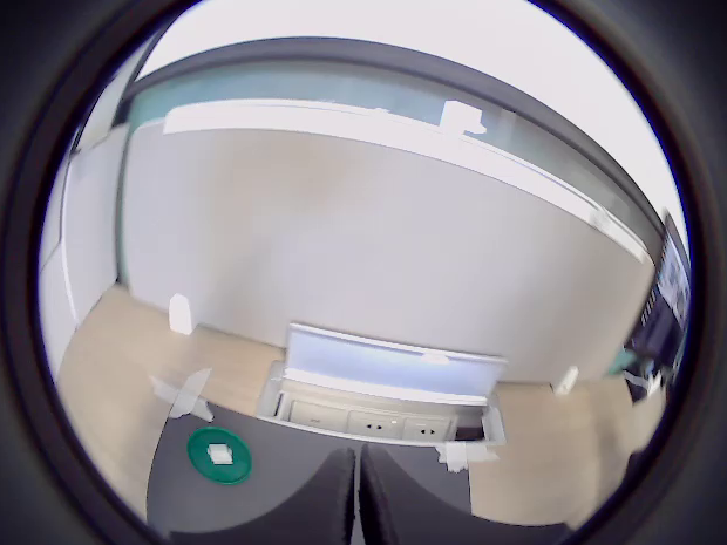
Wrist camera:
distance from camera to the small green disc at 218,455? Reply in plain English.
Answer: The small green disc at 218,455 has a depth from the camera of 27.1cm.
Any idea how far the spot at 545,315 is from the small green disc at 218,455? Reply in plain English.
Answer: As the crow flies, the spot at 545,315 to the small green disc at 218,455 is 46.2cm.
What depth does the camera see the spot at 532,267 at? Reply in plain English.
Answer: From the lens, the spot at 532,267 is about 36.3cm away.
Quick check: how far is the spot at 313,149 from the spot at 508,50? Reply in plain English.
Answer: The distance from the spot at 313,149 to the spot at 508,50 is 26.0cm.
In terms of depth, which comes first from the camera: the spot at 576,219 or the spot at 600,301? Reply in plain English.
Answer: Between the spot at 576,219 and the spot at 600,301, the one more in the foreground is the spot at 576,219.
